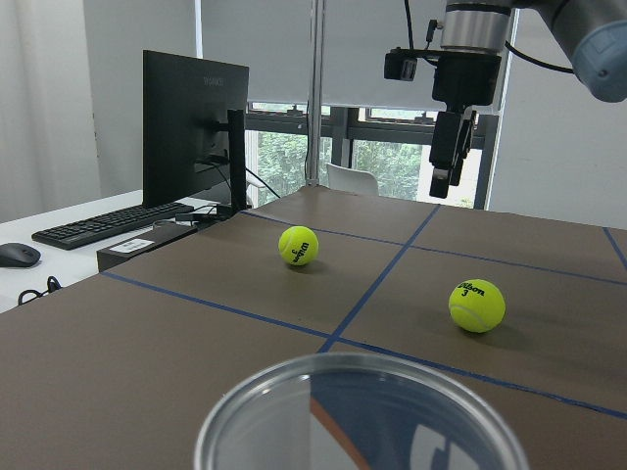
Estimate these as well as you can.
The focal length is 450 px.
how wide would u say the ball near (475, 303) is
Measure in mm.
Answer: 68 millimeters
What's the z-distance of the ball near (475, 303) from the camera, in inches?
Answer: 22.3 inches
